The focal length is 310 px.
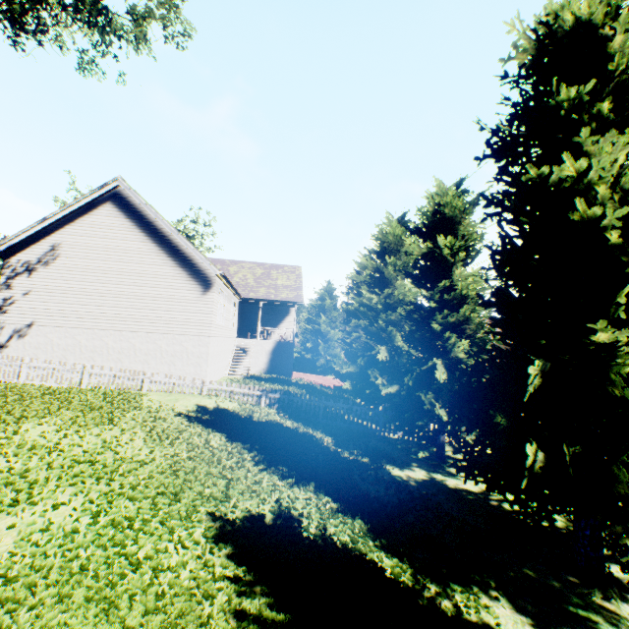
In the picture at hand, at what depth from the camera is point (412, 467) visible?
35.3 ft

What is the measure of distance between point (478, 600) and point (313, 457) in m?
4.88

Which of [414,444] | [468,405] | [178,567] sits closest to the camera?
[178,567]

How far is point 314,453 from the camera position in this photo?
386 inches

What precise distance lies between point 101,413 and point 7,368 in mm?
7956

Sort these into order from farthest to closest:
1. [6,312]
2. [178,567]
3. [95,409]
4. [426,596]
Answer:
[6,312] > [95,409] > [426,596] > [178,567]

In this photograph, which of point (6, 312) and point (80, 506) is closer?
point (80, 506)

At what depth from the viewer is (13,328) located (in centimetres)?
1533

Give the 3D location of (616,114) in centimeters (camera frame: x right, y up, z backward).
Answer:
(595, 394, -620)

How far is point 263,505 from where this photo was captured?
247 inches

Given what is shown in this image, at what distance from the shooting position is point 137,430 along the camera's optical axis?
28.9 feet

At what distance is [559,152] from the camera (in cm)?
642

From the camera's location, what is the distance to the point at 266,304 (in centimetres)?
2820

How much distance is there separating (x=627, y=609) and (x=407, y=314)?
338 inches

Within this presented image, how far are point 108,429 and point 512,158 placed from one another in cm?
1195

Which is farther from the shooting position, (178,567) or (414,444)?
(414,444)

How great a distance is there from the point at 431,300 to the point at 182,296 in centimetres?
1224

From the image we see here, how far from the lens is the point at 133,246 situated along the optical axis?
1633 cm

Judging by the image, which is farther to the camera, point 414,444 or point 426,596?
point 414,444

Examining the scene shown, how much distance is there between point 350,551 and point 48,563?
4.23m

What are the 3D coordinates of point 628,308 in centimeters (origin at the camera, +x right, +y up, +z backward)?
(537, 11, -538)

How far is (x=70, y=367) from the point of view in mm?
13977

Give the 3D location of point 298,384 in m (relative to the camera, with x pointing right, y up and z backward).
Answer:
(-1.01, -4.36, -19.53)
